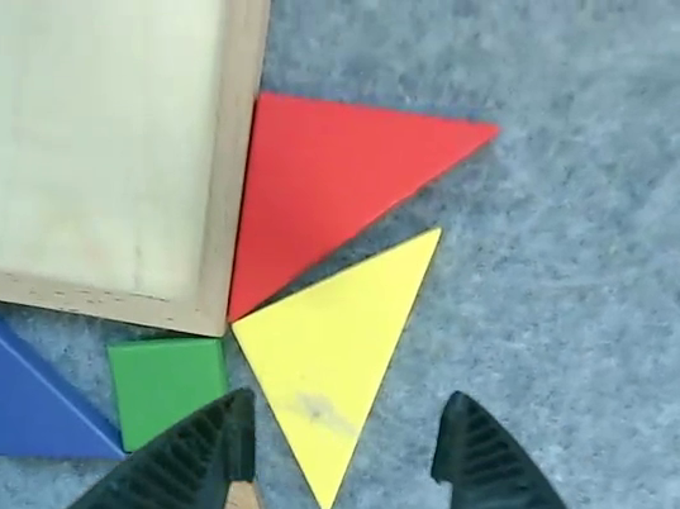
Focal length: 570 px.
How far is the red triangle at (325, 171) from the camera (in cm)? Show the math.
Real size ≈ 4.7 cm
Edges: (270, 93), (365, 227)
Size in pixels = √((365 - 270)² + (227 - 93)²) = 164 px
Depth = focal length · real size / size in pixels = 570 · 4.7 / 164 = 16.3 cm
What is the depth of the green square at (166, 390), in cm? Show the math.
Real size ≈ 3.6 cm
Edges: (116, 399), (226, 381)
Size in pixels = √((226 - 116)² + (399 - 381)²) = 111 px
Depth = focal length · real size / size in pixels = 570 · 3.6 / 111 = 18.5 cm
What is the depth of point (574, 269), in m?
0.17
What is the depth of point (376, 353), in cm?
17.1
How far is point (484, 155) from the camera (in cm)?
16.6
